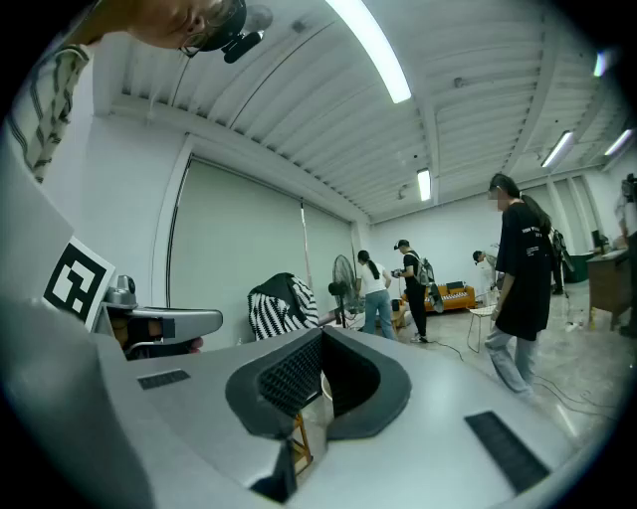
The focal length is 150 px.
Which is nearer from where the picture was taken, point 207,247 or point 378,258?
point 207,247

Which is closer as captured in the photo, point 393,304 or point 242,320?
point 242,320

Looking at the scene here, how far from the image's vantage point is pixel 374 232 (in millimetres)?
4302

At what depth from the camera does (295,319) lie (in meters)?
1.13

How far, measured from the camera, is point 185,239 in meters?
1.10

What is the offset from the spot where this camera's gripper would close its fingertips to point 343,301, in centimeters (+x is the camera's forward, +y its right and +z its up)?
(164.0, 30.1, -52.5)

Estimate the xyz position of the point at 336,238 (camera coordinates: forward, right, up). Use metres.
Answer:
(3.120, 0.368, 0.329)

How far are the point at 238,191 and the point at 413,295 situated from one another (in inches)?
109.56

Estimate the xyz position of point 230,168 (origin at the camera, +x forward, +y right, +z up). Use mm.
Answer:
(1520, -1076, 1034)

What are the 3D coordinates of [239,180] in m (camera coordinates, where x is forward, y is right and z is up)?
(1.630, -0.992, 0.912)

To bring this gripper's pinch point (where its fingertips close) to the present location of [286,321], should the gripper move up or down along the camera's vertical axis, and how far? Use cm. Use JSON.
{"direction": "down", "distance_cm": 45.6}

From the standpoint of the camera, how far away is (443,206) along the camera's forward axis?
124.03 inches

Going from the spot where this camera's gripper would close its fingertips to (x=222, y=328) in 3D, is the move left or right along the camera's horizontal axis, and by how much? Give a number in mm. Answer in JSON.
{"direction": "left", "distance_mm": 914}

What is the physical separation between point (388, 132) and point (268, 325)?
2518 millimetres

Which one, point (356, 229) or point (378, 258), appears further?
point (378, 258)

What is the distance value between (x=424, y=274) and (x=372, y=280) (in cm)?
79.0

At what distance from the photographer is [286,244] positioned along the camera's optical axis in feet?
6.69

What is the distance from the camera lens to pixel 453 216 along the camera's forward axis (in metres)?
2.97

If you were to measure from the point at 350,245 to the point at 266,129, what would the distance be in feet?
9.33

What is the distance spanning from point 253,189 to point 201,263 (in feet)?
3.70

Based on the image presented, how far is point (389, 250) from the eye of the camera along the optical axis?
3.94 m

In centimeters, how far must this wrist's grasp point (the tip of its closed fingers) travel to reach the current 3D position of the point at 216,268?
154.7

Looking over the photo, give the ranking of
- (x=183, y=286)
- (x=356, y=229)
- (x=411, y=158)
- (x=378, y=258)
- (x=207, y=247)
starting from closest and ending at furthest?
(x=183, y=286) < (x=207, y=247) < (x=411, y=158) < (x=356, y=229) < (x=378, y=258)

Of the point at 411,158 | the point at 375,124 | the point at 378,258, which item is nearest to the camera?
the point at 375,124

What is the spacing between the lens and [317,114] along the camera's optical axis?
130.2 centimetres

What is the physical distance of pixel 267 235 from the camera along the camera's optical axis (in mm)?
1826

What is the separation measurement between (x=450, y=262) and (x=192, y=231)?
4.72 meters
